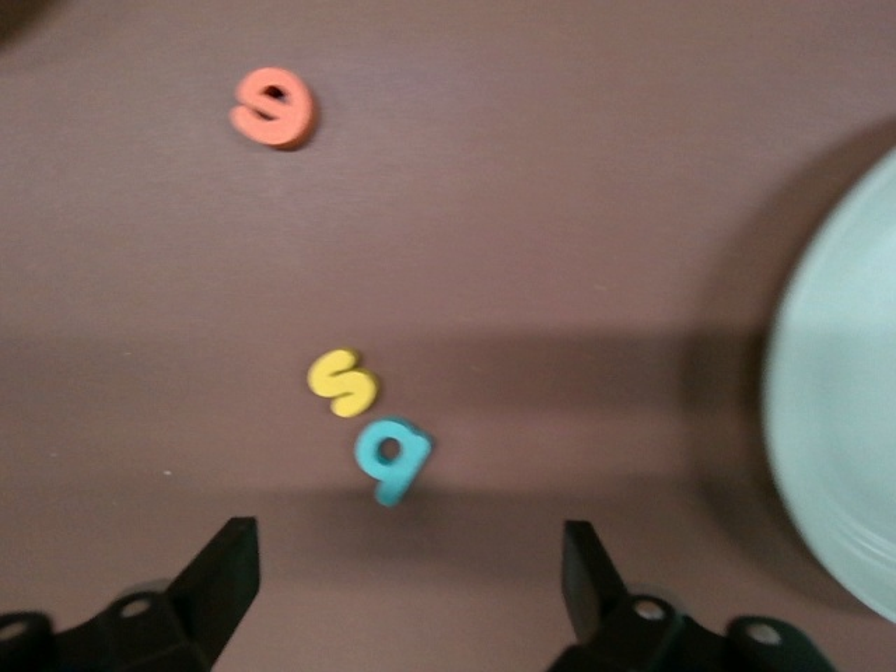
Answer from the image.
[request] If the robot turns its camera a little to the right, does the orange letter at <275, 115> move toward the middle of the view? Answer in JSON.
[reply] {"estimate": "no"}
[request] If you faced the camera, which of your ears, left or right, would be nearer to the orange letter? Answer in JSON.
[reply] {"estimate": "right"}
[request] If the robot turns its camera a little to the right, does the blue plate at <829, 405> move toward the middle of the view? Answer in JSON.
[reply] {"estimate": "yes"}
